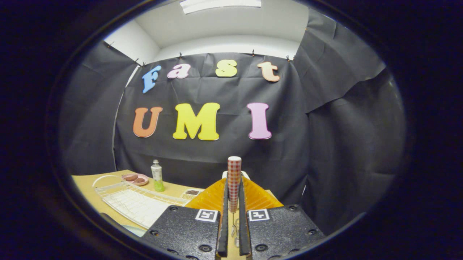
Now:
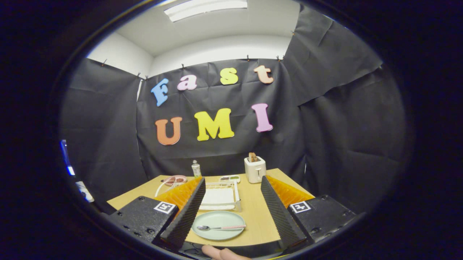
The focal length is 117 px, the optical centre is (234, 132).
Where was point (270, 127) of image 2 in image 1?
[267, 134]
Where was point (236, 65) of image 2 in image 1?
[237, 58]
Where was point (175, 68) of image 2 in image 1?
[172, 57]
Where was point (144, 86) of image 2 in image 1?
[138, 72]
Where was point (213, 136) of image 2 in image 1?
[192, 136]
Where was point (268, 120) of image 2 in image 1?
[267, 125]
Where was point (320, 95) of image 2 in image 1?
[338, 97]
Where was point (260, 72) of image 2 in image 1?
[264, 68]
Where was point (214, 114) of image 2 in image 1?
[199, 108]
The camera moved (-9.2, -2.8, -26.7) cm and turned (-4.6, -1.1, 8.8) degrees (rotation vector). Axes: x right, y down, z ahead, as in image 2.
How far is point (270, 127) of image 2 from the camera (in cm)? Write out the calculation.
Same point in image 1: (267, 134)
Lens distortion: small
Without the rotation = (267, 134) rotated by (4.6, 1.1, -8.8) degrees = (269, 119)
Parallax in y = 119 - 127 = -8 px, too small to triangulate
Depth: about 107.5 cm
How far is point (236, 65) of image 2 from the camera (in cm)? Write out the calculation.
Same point in image 1: (237, 58)
Lens distortion: too large to triangulate
Depth: about 112.3 cm
